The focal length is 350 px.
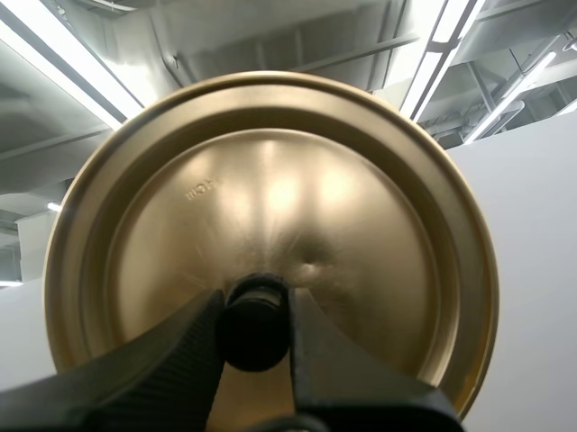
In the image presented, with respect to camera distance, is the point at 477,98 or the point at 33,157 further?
the point at 477,98

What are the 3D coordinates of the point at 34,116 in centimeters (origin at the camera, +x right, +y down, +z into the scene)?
(-152.4, -58.0, 203.2)

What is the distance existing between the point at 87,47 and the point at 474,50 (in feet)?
8.565

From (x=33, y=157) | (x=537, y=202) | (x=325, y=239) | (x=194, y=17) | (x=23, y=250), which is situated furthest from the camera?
(x=23, y=250)

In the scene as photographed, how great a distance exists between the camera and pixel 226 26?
75.45 inches

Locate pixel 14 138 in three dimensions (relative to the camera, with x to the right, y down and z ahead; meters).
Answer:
(-1.749, -0.483, 2.167)

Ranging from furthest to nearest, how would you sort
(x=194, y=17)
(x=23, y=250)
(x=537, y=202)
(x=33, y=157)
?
(x=23, y=250) → (x=33, y=157) → (x=194, y=17) → (x=537, y=202)

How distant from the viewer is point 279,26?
6.527 ft

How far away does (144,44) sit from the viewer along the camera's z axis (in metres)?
1.910

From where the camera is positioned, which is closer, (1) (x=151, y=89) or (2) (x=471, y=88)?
(1) (x=151, y=89)

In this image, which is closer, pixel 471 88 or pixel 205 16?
pixel 205 16

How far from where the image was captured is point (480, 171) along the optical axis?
487 mm

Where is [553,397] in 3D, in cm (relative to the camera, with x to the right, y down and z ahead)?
(30.4, 21.5, 41.0)

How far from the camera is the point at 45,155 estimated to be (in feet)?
7.778

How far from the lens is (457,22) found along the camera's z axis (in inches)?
79.53

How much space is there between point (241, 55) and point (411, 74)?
1.345 metres

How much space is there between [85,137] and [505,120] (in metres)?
3.993

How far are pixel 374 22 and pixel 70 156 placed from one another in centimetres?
222.1

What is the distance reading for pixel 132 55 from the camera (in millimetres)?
1949

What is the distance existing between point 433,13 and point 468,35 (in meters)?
0.483

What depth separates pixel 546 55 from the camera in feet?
10.353

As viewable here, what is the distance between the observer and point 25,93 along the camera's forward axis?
1.869 m

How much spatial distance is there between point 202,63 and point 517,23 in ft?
7.335
